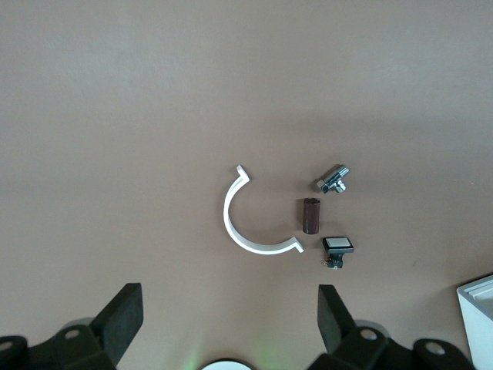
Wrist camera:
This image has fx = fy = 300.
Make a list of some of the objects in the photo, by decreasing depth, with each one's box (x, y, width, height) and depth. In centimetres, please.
1. black electronic component: [323, 237, 31, 33]; 55.1 cm
2. dark brown cylinder: [303, 198, 17, 36]; 53.0 cm
3. silver metal connector: [317, 165, 33, 28]; 52.1 cm
4. white curved plastic hook: [223, 166, 81, 89]; 51.4 cm

